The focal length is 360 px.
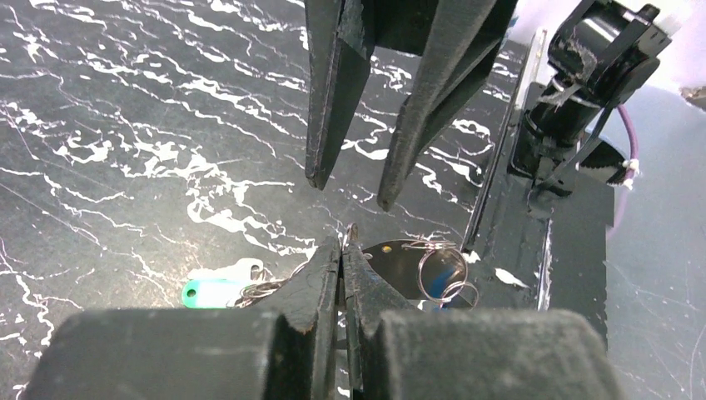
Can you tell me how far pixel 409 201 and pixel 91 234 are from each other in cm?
25.9

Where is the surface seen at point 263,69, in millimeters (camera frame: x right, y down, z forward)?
(-98, -159, 426)

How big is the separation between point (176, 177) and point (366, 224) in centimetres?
16.9

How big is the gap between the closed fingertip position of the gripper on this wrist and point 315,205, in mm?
168

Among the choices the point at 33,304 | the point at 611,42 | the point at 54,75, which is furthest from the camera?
the point at 54,75

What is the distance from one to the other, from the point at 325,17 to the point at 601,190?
0.397 m

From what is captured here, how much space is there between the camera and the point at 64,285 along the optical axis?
239 mm

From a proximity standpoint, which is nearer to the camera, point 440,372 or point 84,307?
point 440,372

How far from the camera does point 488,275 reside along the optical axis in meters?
0.301

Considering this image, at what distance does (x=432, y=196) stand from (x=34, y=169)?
0.342m

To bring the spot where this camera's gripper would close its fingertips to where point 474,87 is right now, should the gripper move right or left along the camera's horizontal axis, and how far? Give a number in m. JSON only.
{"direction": "right", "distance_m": 0.057}

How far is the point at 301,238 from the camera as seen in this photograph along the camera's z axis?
29.1 centimetres

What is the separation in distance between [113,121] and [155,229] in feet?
0.448

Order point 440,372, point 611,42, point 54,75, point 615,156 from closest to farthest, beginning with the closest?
point 440,372, point 611,42, point 54,75, point 615,156

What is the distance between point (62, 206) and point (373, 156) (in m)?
0.267

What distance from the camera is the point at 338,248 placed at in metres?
0.128

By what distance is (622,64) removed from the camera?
0.321 metres

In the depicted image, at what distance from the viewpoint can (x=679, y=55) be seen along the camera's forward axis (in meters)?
0.553

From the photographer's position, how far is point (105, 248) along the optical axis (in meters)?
0.259

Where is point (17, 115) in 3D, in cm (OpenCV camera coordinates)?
(-29.8, -8.0, 32.3)

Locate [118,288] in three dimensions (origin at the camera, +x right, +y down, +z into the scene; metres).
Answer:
(-0.155, 0.058, 0.243)

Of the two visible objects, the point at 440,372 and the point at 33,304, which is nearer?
the point at 440,372

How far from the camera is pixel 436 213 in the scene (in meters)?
0.331

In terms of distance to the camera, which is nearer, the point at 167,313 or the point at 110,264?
the point at 167,313

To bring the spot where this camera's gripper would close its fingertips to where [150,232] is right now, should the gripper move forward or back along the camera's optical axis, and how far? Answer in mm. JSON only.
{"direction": "forward", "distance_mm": 123}

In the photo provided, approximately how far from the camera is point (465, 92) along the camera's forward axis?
6.01 inches

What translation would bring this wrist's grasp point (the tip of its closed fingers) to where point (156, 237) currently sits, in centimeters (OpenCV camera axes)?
(-14.1, 0.8, 12.2)
